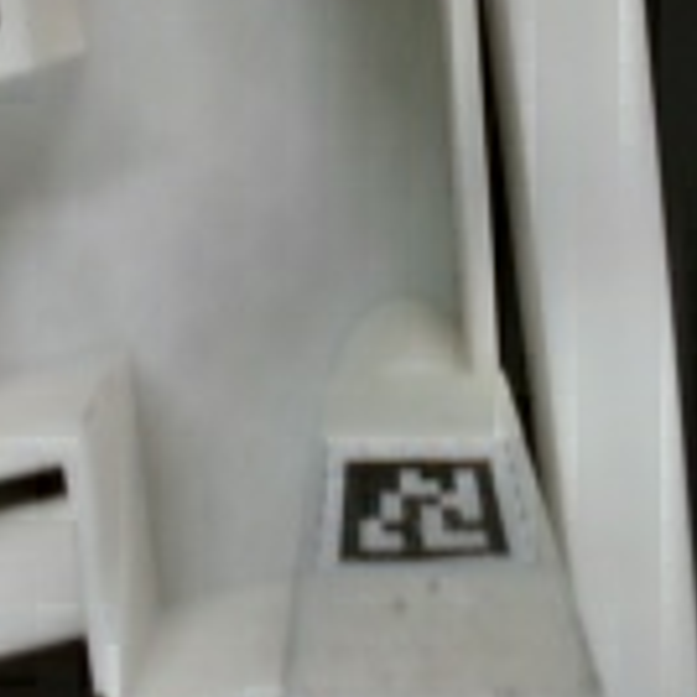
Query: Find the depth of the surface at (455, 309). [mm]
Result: 158 mm from the camera.
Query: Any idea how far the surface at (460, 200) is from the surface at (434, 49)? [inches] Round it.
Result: Roughly 1 in in a straight line.
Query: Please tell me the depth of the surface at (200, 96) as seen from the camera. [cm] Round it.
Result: The depth is 16 cm.
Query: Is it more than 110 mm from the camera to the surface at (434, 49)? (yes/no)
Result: Yes.
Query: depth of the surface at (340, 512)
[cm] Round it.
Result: Depth: 10 cm.
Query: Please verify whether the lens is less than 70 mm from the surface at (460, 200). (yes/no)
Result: No.
